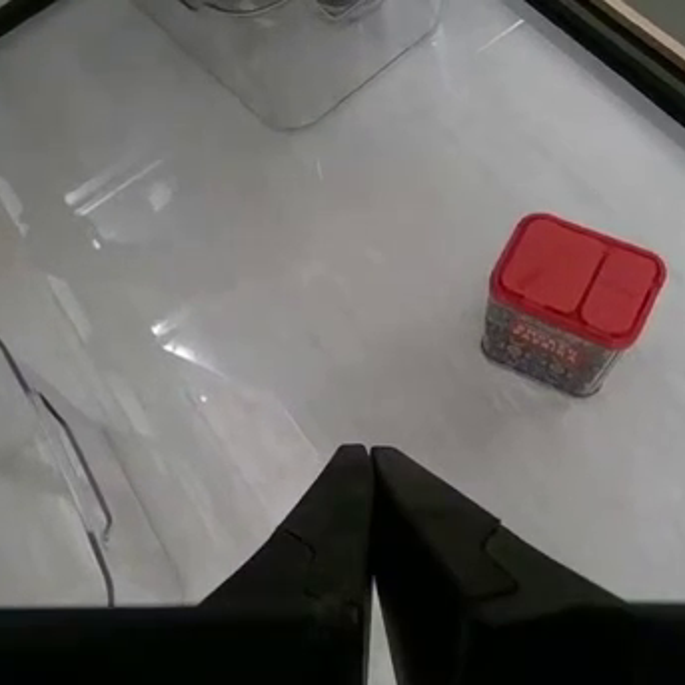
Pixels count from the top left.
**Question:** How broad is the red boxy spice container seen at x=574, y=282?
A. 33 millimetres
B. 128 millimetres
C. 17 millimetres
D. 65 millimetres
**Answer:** D

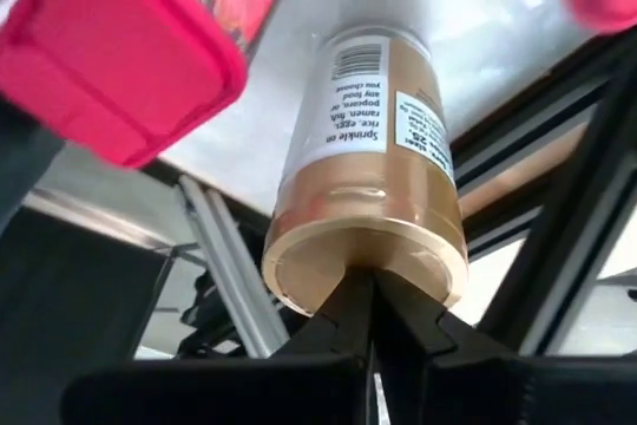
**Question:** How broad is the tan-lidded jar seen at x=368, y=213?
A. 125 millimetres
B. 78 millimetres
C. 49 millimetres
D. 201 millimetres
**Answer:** C

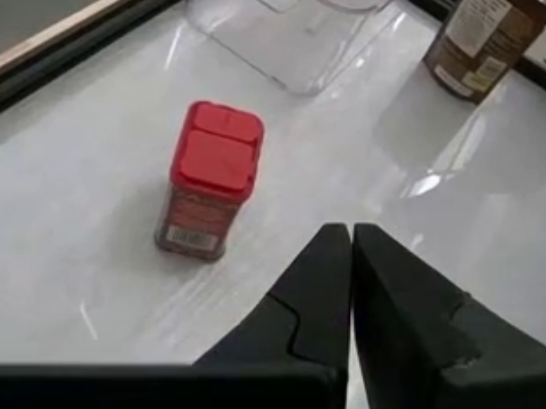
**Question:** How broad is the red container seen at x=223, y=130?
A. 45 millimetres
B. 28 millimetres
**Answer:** A

